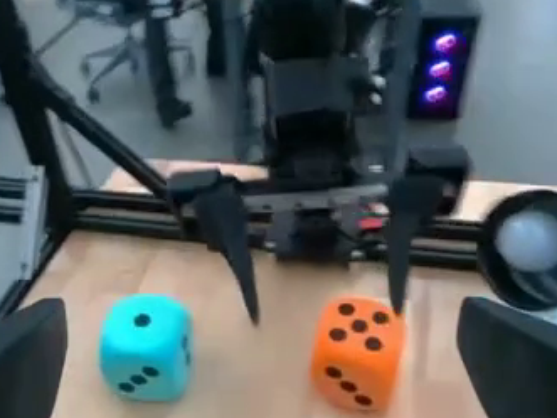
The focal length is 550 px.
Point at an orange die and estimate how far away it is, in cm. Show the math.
Pixel: (357, 348)
Endpoints: (347, 410), (366, 297)
Apparent size = √((366 − 347)² + (410 − 297)²) = 115 px
True size ≈ 11.0 cm
Depth = focal length × true size / apparent size = 550 × 11.0 / 115 = 52.6 cm
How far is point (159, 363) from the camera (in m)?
0.515
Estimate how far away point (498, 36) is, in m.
3.105
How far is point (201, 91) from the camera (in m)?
2.825
